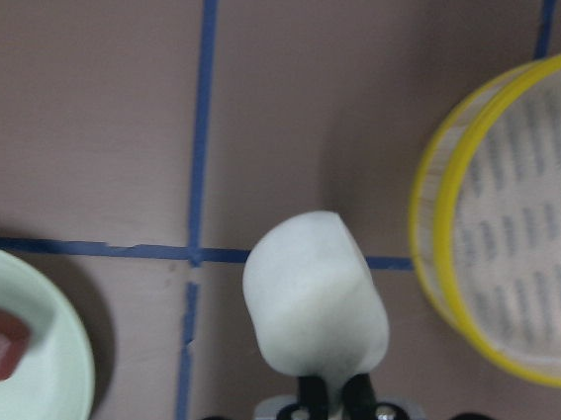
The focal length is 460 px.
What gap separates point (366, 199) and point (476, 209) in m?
0.081

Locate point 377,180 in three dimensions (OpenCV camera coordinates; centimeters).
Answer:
(7.3, -2.2, 34.2)

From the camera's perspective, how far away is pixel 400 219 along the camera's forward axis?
1.137 ft

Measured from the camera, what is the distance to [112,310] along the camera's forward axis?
345mm

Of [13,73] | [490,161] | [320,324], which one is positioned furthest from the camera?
[13,73]

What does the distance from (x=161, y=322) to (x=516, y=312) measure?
0.820 feet

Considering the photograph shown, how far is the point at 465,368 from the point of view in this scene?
363mm

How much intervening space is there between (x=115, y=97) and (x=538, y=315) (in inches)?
12.73

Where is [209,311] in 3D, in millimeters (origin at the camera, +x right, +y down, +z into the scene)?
(-54, 77, 348)

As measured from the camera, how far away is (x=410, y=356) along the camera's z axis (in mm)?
360

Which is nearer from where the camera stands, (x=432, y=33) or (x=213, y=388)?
(x=432, y=33)

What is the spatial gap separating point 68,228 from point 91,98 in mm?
95

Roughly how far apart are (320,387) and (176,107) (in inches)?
9.87

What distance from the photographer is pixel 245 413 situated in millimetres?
359

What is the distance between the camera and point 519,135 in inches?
10.98

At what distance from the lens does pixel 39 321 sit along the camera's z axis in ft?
1.103

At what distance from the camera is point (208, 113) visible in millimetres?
332

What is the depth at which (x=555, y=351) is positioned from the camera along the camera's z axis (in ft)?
0.947

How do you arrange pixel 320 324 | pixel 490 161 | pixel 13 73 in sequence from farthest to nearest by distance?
pixel 13 73 → pixel 490 161 → pixel 320 324

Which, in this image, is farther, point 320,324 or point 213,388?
point 213,388

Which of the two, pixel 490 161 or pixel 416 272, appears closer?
pixel 490 161

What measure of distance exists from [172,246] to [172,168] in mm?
58

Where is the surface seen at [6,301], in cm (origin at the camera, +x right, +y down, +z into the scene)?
(-19.8, 6.7, 33.6)
